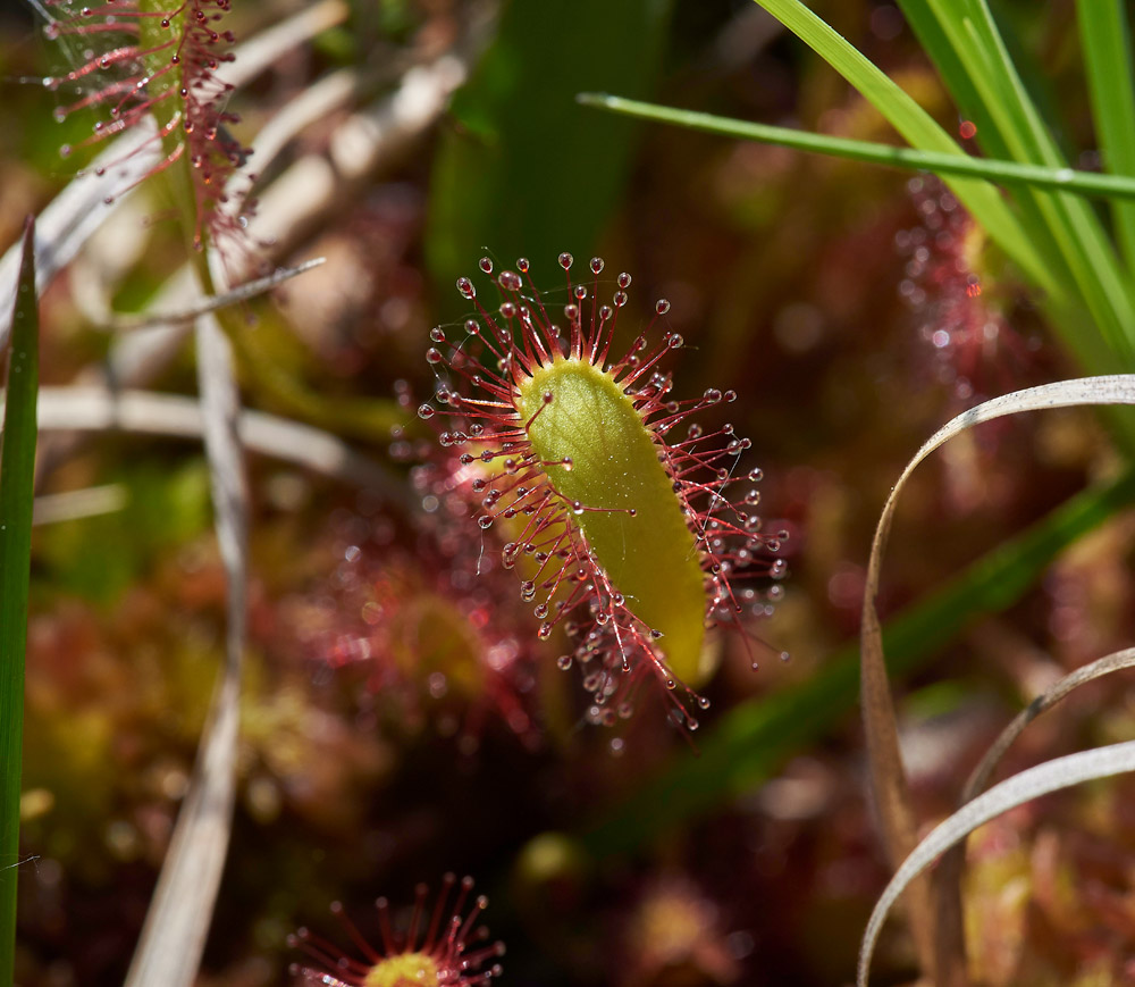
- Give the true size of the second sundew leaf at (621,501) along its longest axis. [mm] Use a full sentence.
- At its longest, the second sundew leaf at (621,501) measures roughly 17 millimeters.
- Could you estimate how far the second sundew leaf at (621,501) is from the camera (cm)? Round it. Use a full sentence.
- The second sundew leaf at (621,501) lies at roughly 7 centimeters from the camera.
